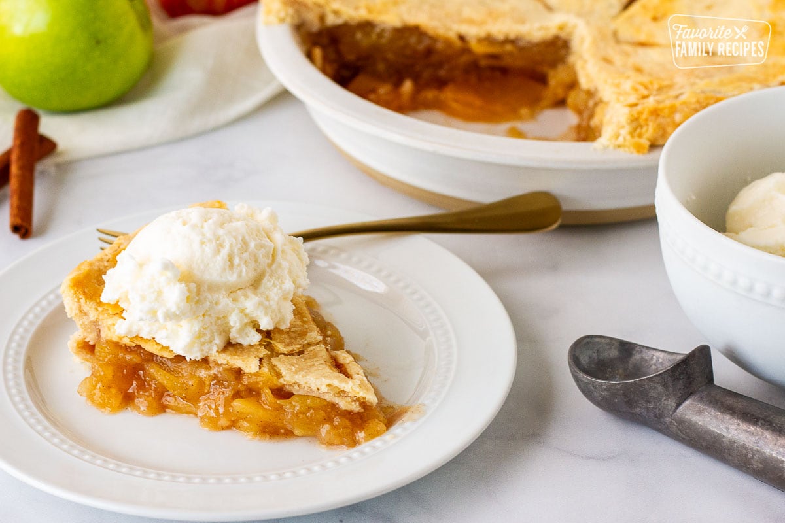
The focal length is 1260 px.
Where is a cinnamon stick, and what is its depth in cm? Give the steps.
Location: (23, 172)
Edge pixels: (21, 238), (26, 109)
Size in the image = √((26 − 21)² + (238 − 109)²) = 129 px
Real size ≈ 5.7 cm
Depth = focal length × real size / size in the image = 1260 × 5.7 / 129 = 55.7 cm
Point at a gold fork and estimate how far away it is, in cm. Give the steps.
Location: (447, 223)
Edge pixels: (98, 238), (560, 213)
Size in the image = √((560 − 98)² + (238 − 213)²) = 463 px
Real size ≈ 18.7 cm
Depth = focal length × real size / size in the image = 1260 × 18.7 / 463 = 50.9 cm
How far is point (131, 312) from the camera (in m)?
0.421
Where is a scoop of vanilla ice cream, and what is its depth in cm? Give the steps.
Location: (207, 279)
Edge pixels: (101, 298), (306, 259)
Size in the image = √((306 − 101)² + (298 − 259)²) = 209 px
Real size ≈ 7.1 cm
Depth = focal length × real size / size in the image = 1260 × 7.1 / 209 = 42.8 cm
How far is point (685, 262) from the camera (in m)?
0.416
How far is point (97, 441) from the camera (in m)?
0.417
